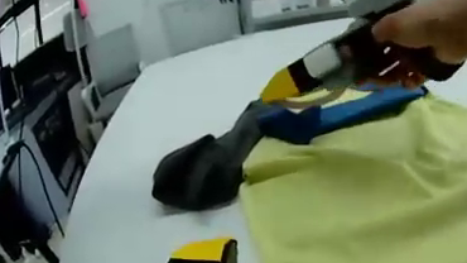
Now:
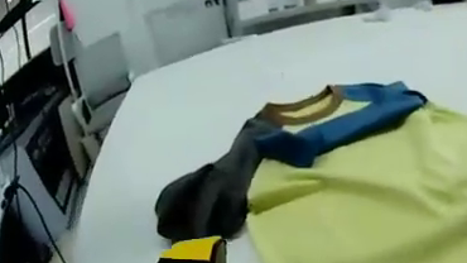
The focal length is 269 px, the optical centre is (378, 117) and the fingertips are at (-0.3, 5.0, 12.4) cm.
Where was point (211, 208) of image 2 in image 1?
[206, 177]
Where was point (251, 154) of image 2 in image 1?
[252, 132]
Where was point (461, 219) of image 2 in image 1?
[453, 200]
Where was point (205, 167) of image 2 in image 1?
[205, 137]
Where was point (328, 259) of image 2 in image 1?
[314, 229]
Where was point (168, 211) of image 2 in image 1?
[165, 178]
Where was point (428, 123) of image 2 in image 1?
[427, 111]
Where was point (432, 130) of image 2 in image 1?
[430, 118]
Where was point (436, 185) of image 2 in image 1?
[430, 167]
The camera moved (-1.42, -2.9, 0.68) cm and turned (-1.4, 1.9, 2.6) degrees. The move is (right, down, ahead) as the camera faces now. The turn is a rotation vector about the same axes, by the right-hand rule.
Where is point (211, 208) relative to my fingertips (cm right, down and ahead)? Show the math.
Same point in image 1: (206, 177)
Lens distortion: too large to triangulate
Depth by eye ≈ 21.8 cm
Right of the camera ≈ -16.6 cm
Down from the camera ≈ 9.1 cm
Offset = (right, down, depth) - fingertips = (-16.6, 9.1, 21.8) - (-0.3, 5.0, 12.4) = (-16.3, 4.1, 9.4) cm
Is that point where the fingertips would close? no
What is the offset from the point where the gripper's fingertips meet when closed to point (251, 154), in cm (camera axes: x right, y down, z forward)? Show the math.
Same point in image 1: (252, 132)
Lens distortion: too large to triangulate
Depth by eye ≈ 32.7 cm
Right of the camera ≈ -16.9 cm
Down from the camera ≈ 5.0 cm
Offset = (right, down, depth) - fingertips = (-16.9, 5.0, 32.7) - (-0.3, 5.0, 12.4) = (-16.6, 0.0, 20.3) cm
Is that point where the fingertips would close? no
